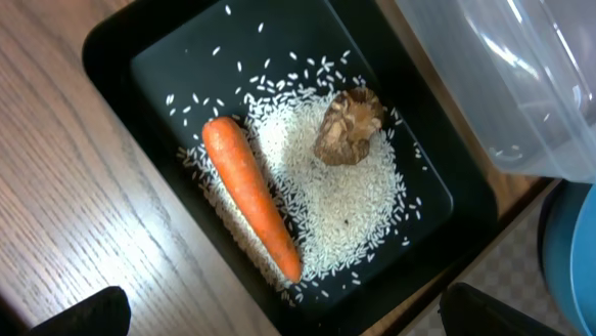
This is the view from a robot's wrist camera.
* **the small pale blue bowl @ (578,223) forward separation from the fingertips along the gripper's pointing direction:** 140 millimeters
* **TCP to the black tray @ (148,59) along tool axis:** 190 millimeters
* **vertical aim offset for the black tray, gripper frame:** Up 48 millimeters
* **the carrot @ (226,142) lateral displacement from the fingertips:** Left 40 millimeters
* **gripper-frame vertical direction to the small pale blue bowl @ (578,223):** Down
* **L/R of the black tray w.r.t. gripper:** Left
